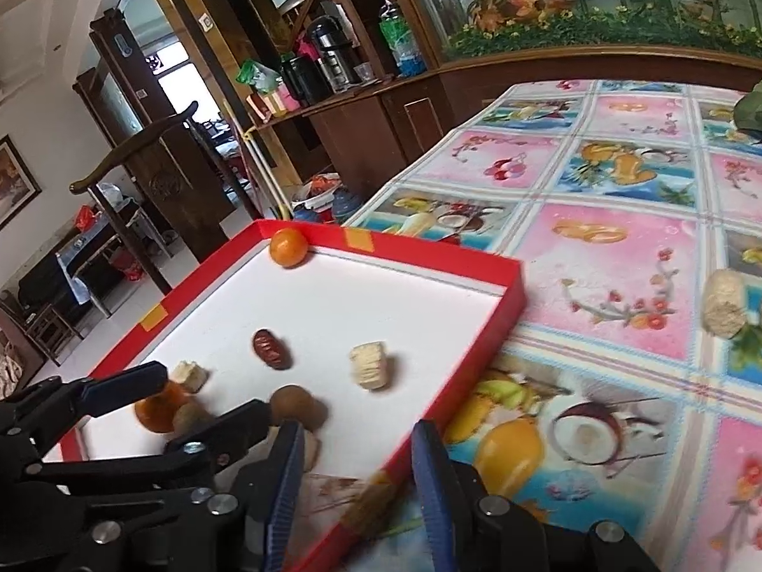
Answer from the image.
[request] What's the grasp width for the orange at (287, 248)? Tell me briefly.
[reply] That'd be about 0.030 m.
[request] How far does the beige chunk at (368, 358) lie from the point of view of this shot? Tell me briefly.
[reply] Close to 0.183 m.
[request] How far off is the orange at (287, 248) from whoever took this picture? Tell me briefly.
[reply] Close to 0.297 m.
